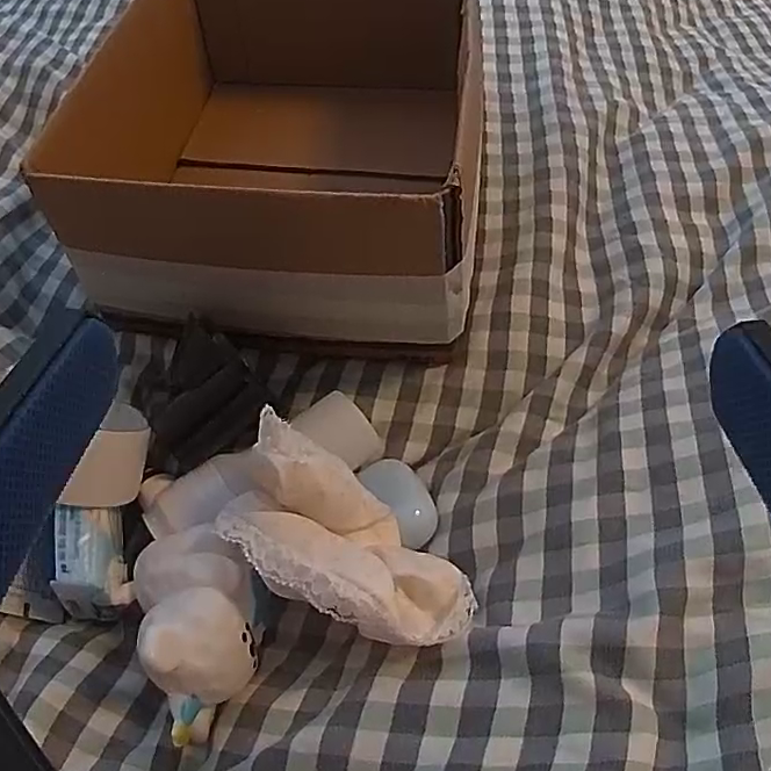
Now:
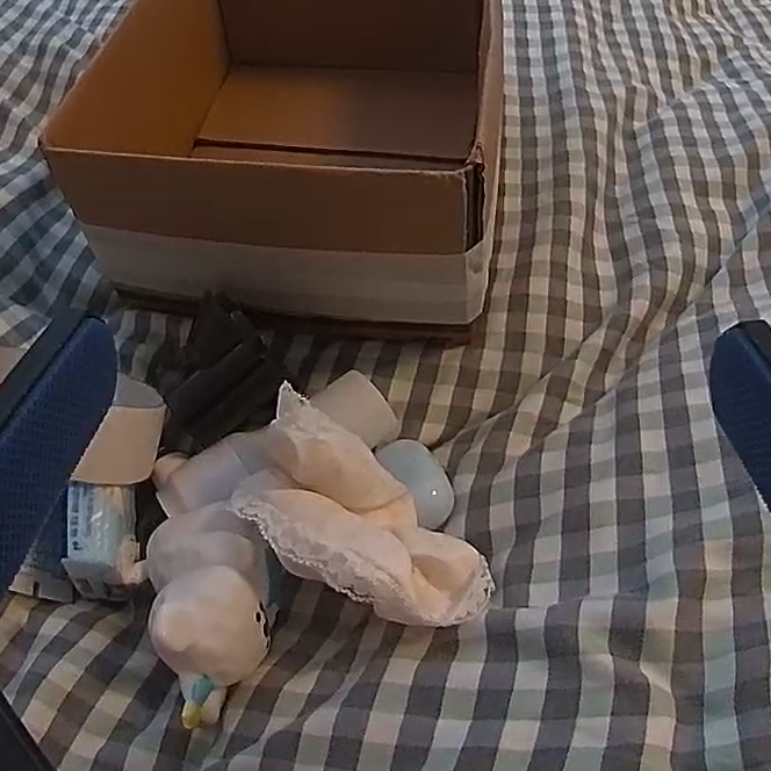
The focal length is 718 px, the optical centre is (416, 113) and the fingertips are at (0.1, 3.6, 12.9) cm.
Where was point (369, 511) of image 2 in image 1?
[352, 533]
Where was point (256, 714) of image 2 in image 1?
[244, 732]
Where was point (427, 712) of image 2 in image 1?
[413, 729]
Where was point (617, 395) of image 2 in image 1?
[599, 413]
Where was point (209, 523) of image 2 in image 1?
[195, 544]
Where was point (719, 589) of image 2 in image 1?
[700, 606]
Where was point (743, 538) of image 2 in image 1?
[725, 555]
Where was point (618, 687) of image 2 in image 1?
[600, 705]
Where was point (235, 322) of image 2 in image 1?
[217, 345]
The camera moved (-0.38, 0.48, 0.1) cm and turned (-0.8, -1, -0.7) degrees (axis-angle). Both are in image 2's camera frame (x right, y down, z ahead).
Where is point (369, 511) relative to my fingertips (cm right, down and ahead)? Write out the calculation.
Same point in image 1: (352, 533)
Lens distortion: too large to triangulate
Depth ≈ 21.1 cm
Right of the camera ≈ -1.6 cm
Down from the camera ≈ 13.2 cm
Offset = (right, down, depth) − fingertips = (-1.6, 13.2, 21.1) − (0.1, 3.6, 12.9) = (-1.7, 9.6, 8.2) cm
Between the fingers? no
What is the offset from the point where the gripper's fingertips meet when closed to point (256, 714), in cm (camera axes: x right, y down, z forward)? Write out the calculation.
Same point in image 1: (244, 732)
Lens distortion: too large to triangulate
Depth ≈ 16.0 cm
Right of the camera ≈ -5.0 cm
Down from the camera ≈ 18.7 cm
Offset = (right, down, depth) − fingertips = (-5.0, 18.7, 16.0) − (0.1, 3.6, 12.9) = (-5.1, 15.1, 3.1) cm
Between the fingers? no
